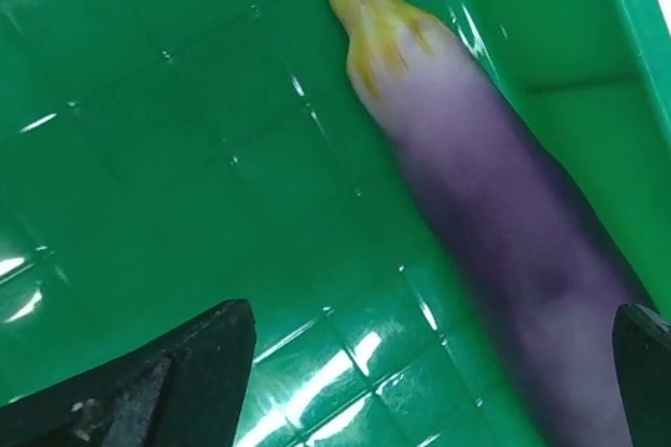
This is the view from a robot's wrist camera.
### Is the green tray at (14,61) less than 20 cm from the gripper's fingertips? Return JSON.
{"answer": true}

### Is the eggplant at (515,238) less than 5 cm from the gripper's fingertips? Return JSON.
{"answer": true}

